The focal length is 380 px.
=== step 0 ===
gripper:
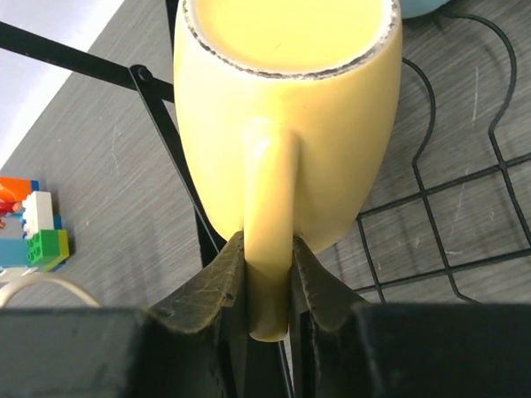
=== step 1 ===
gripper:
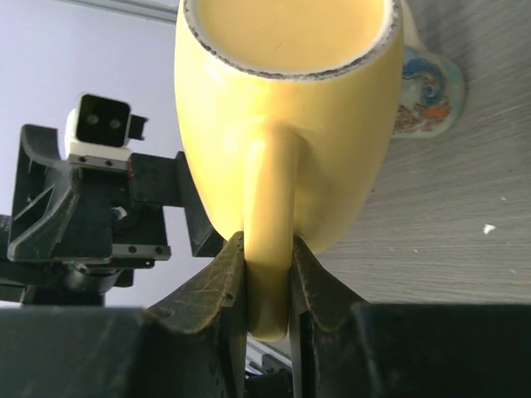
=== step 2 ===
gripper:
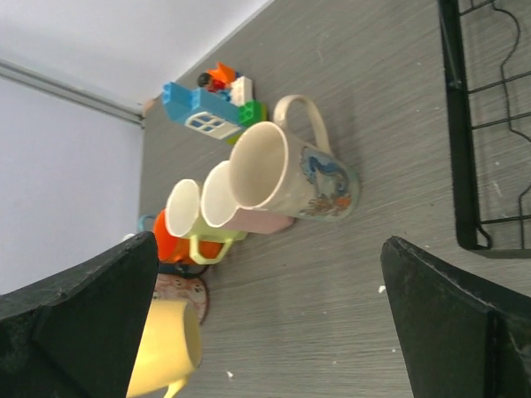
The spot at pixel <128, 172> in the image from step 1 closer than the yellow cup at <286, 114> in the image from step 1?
Nope.

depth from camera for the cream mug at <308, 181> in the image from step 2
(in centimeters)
39 cm.

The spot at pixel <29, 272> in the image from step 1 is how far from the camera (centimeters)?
32 cm.

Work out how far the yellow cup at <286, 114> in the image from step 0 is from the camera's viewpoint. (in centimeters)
9 cm.

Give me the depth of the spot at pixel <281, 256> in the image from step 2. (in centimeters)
53 cm.

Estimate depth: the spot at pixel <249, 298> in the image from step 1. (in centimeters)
11 cm.

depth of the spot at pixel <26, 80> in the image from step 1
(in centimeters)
78 cm.

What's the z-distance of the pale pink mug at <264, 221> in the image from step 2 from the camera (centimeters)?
49 cm.

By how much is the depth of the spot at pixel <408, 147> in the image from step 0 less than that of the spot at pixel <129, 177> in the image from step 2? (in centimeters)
78 cm.

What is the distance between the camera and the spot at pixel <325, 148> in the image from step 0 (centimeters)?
10 cm.

